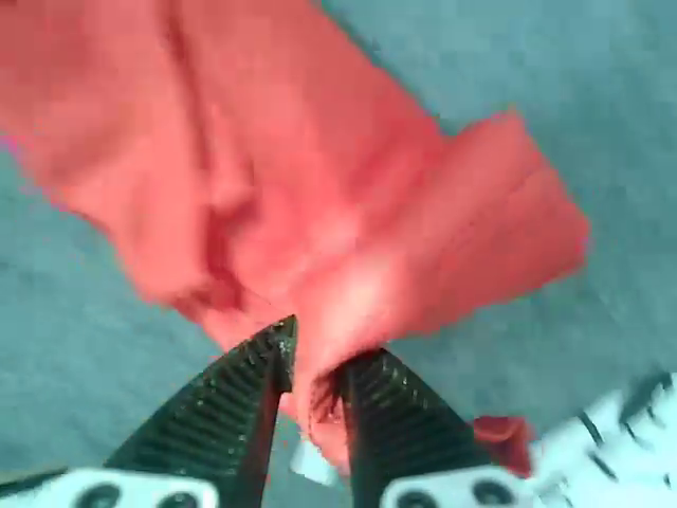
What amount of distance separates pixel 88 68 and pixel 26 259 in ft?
0.302

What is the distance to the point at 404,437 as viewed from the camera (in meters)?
0.090

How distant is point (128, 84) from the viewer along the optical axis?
0.183 meters

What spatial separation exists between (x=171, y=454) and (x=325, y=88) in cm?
14.3

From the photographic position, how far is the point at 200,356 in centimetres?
23.8

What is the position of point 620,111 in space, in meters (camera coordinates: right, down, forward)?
(0.118, -0.062, 0.208)

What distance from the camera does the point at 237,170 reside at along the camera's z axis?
0.635 feet

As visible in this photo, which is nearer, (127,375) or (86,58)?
(86,58)

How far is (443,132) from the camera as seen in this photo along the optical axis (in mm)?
207

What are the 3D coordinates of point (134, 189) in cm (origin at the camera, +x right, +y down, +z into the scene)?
(-8.6, -2.6, 19.3)

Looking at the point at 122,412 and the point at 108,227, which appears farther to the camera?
the point at 122,412

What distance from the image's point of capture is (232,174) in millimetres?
193

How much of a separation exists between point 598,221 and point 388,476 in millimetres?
190

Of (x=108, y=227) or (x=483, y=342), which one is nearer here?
(x=108, y=227)

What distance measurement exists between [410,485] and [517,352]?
18.9 centimetres

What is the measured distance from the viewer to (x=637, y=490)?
0.854ft

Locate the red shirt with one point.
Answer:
(318,180)

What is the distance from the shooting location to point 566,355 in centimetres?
25.0
